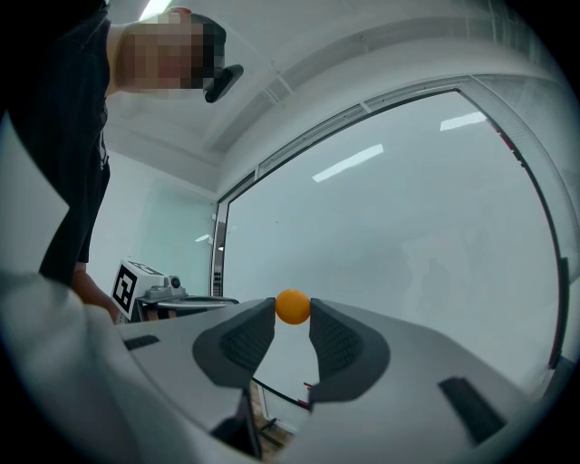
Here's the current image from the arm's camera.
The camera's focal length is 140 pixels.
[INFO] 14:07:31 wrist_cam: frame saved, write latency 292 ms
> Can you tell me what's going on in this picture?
A wide fisheye view shows a gripper's two dark jaws closed around a small orange round object, in front of a large glossy white panel. On the left, a person in dark clothing with a blurred face leans over, near a white cube with a black marker pattern. Ceiling lights reflect in the panel, and the room has pale walls and a white ceiling.
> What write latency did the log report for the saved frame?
292 ms
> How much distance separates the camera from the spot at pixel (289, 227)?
45.7 cm.
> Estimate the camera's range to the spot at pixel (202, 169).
194.7 cm.
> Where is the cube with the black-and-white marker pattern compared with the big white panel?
To the left of it
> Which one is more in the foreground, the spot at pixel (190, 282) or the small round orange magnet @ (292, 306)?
The small round orange magnet @ (292, 306).
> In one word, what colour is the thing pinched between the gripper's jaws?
Orange
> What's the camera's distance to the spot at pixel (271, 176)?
59.1 cm.
